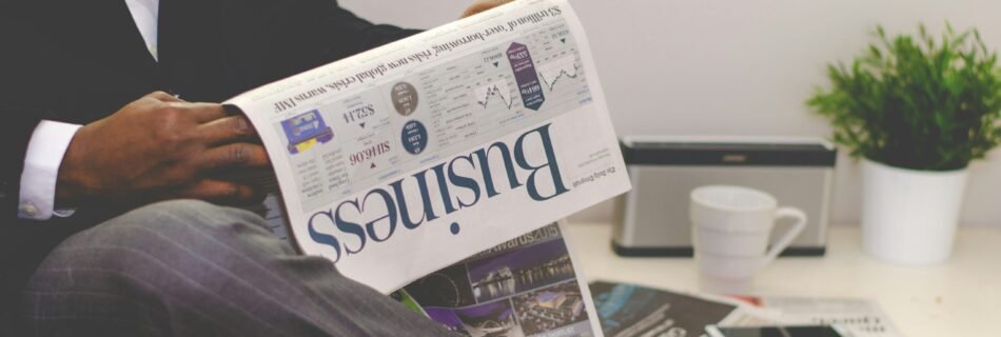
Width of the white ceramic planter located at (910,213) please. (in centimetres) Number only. 11
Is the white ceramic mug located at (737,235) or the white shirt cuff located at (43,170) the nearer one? white shirt cuff
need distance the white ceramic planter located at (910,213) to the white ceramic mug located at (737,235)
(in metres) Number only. 0.24
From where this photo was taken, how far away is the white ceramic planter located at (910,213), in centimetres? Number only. 159
